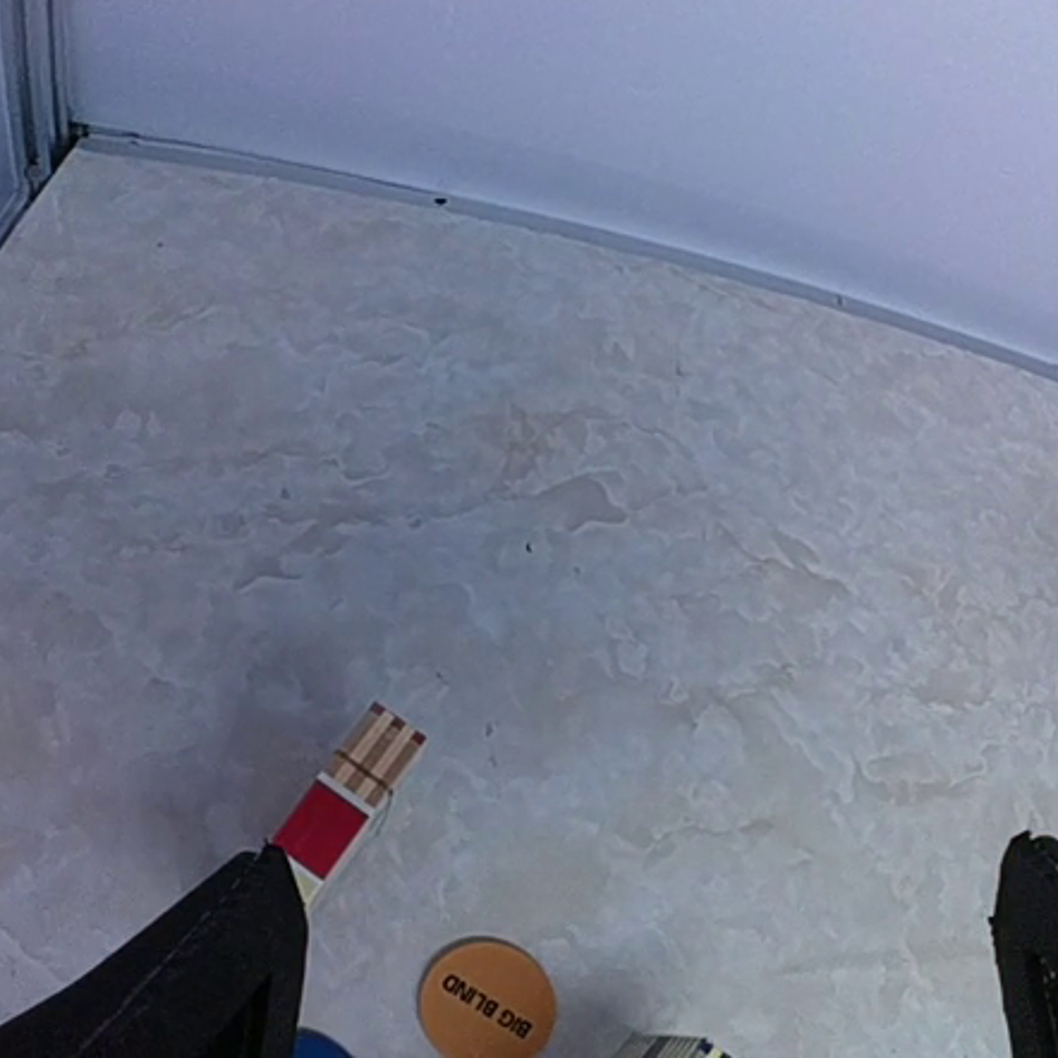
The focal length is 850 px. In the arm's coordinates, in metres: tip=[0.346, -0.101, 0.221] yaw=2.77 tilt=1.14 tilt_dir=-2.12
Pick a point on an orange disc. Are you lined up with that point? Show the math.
Orange disc: at (484, 996)
Spot straight below the gripper: (428, 982)
Offset right in the picture ≈ 0.019 m
Offset up in the picture ≈ -0.003 m
Picture right, in the arm's axes = (cos(yaw), sin(yaw)) = (cos(2.77), sin(2.77)) = (-0.932, 0.363)
Picture up, in the arm's axes = (-sin(yaw), cos(yaw)) = (-0.363, -0.932)
Move = offset right × picture right + offset up × picture up = 0.019 × (-0.932, 0.363) + (-0.003) × (-0.363, -0.932) = (-0.017, 0.010) m
Target = tip + move = (0.346, -0.101) + (-0.017, 0.010) = (0.329, -0.091) m
Distance to move = √((-0.017)² + 0.010²) = 0.01972 m
Lined up (within 0.02 m)? 0.01972 < 0.02, so yes
